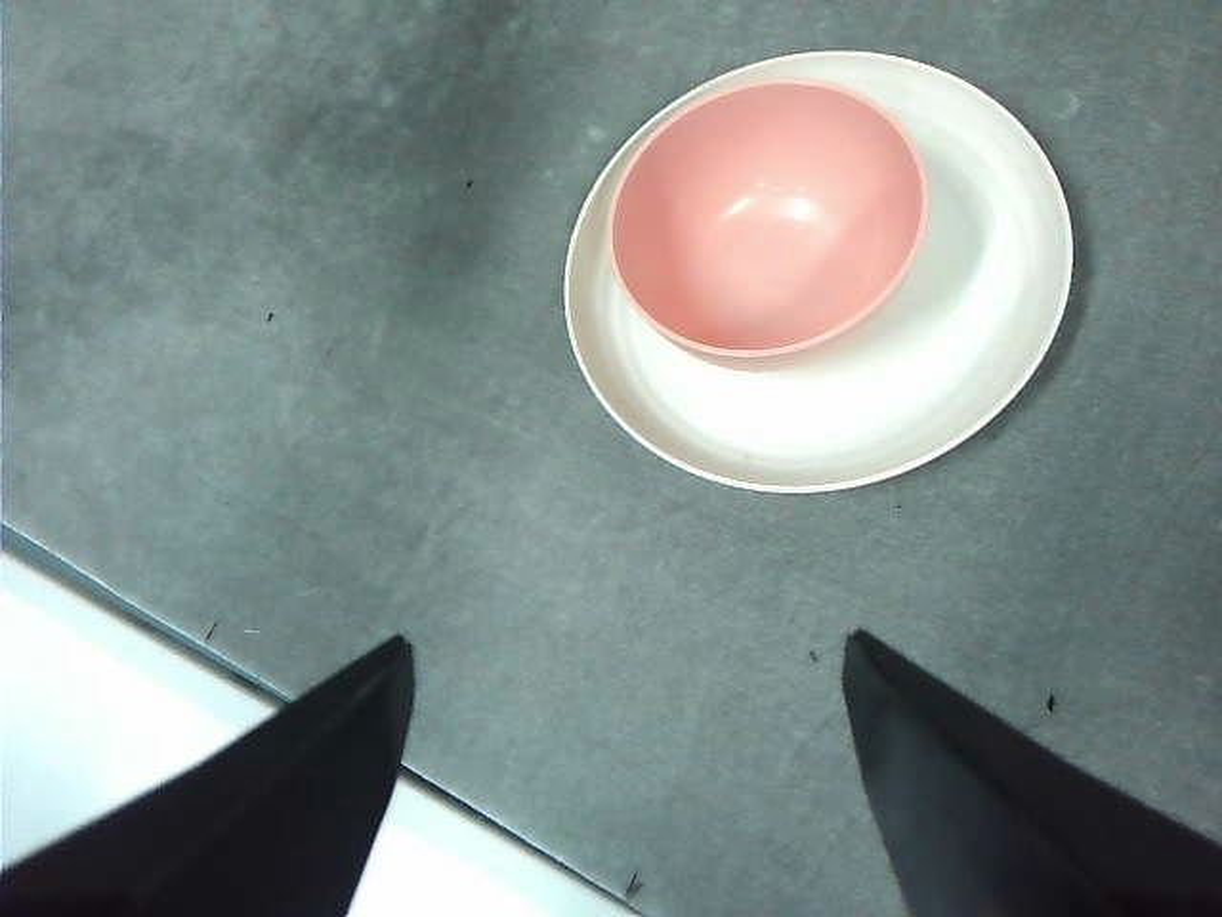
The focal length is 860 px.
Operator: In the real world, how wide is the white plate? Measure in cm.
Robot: 21 centimetres.
